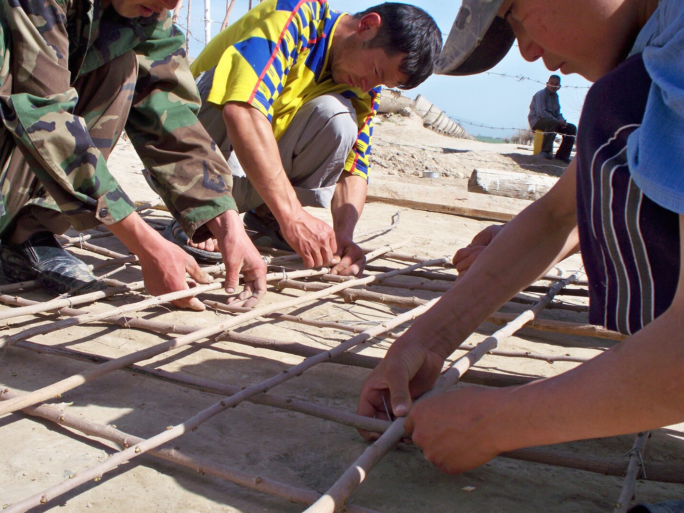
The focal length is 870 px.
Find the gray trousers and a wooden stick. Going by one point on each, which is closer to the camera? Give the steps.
Gray trousers: pixel (296, 147), depth ≈ 239.3 cm
Wooden stick: pixel (360, 327), depth ≈ 170.4 cm
Comparison: 170.4 < 239.3
Answer: wooden stick
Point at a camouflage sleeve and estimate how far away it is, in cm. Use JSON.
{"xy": [176, 134], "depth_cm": 191.1}
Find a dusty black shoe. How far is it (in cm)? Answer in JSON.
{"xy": [47, 265], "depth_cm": 186.0}
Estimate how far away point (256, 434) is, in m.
1.338
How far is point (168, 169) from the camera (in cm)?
190.1
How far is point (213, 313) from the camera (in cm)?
181.9
